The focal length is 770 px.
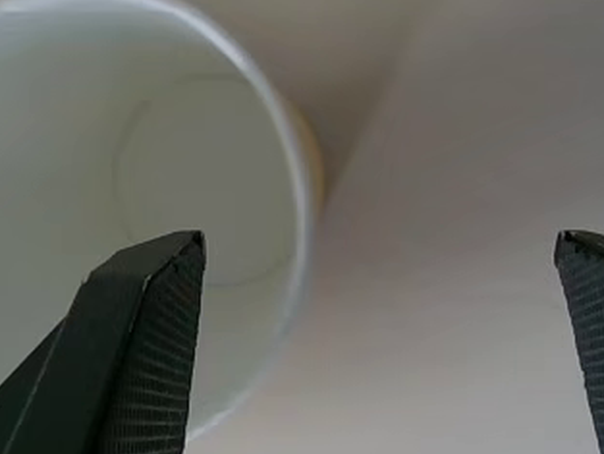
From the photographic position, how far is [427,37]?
191 millimetres

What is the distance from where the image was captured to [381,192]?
0.640 feet

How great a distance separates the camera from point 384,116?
0.20 metres

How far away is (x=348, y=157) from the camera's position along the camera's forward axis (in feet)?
0.65

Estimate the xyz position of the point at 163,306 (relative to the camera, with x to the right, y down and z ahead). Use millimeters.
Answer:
(-15, 8, 80)

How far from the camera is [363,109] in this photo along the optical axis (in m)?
0.20

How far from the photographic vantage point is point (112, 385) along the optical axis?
2.56 inches

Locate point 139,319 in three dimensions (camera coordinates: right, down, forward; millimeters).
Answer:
(-15, 9, 72)

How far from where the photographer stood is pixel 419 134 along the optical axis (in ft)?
0.64

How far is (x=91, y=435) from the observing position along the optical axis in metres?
0.06

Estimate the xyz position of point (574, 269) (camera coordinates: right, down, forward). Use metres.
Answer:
(0.036, 0.006, 0.099)

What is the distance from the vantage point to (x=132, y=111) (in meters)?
0.19
